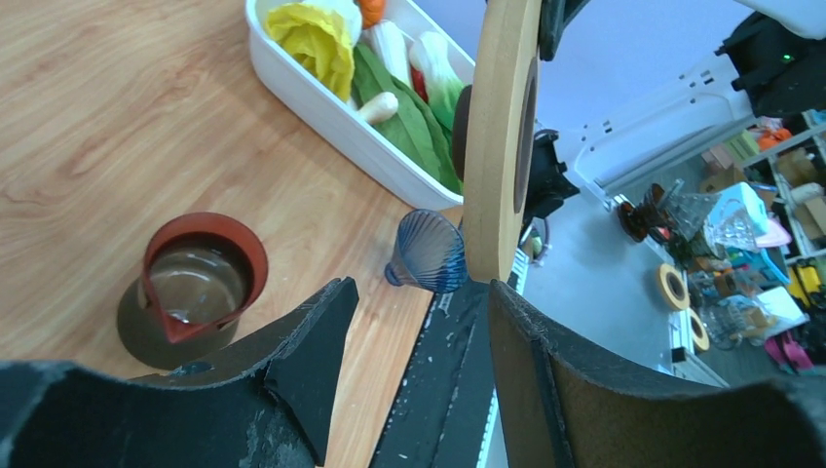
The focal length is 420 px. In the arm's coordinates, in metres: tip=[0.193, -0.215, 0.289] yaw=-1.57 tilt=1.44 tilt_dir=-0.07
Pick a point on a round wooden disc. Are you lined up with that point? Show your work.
Round wooden disc: pixel (503, 97)
Going straight down, the gripper lands at: (239, 399)
Gap right in the picture: about -0.004 m
Gap up in the picture: about 0.041 m
Picture right, in the arm's axes = (cos(yaw), sin(yaw)) = (cos(-1.57), sin(-1.57)) = (0.001, -1.000)
Picture up, in the arm's axes = (-sin(yaw), cos(yaw)) = (1.000, 0.001)
Move = gap right * picture right + gap up * picture up = -0.004 * (0.001, -1.000) + 0.041 * (1.000, 0.001) = (0.041, 0.004) m
Target = tip + move = (0.193, -0.215) + (0.041, 0.004) = (0.234, -0.211) m
Distance to move = sqrt(0.041^2 + 0.004^2) = 0.041 m
Lined up (within 0.02 m)? 0.041 >= 0.02, so no
